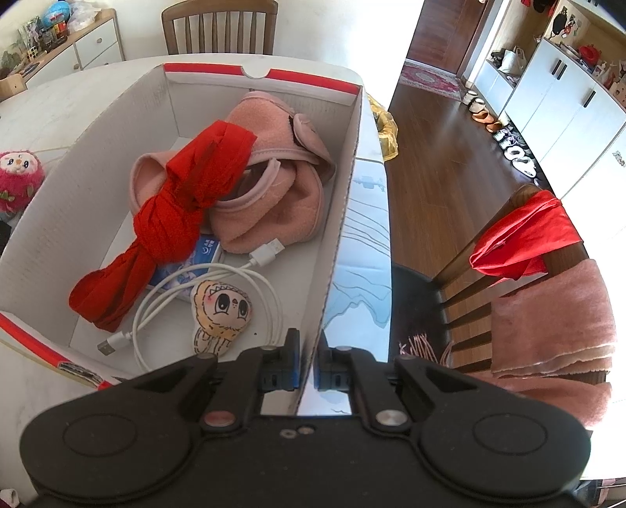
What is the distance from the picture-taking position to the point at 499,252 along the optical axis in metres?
0.413

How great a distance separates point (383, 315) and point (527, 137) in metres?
2.194

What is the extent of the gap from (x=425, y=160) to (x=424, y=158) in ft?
0.055

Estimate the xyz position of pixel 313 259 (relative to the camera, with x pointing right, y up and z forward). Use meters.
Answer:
(0.005, 0.009, 0.252)

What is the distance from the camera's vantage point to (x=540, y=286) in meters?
0.338

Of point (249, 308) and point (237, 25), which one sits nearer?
point (249, 308)

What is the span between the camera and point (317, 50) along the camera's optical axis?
3.130 ft

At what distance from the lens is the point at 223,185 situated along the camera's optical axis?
19.3cm

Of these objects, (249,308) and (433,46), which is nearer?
(249,308)

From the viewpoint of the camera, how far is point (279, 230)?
9.10 inches

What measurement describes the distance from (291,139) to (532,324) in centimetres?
41.2

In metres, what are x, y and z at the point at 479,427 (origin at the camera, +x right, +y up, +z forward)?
(0.036, -0.034, 0.048)

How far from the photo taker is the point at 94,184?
0.196 m

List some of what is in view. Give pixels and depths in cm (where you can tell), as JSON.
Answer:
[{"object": "red cloth", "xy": [180, 207], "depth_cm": 18.8}, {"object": "blue-and-white packet", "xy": [196, 262], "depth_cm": 21.4}, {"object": "red box", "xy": [337, 235]}, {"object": "pink fleece garment", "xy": [270, 188], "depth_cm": 20.6}, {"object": "small cartoon plush", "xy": [221, 313], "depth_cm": 19.0}]

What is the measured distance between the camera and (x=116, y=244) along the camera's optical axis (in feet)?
0.789

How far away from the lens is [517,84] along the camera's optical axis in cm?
146.2

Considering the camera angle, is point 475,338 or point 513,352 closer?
point 513,352

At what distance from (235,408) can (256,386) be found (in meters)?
0.012
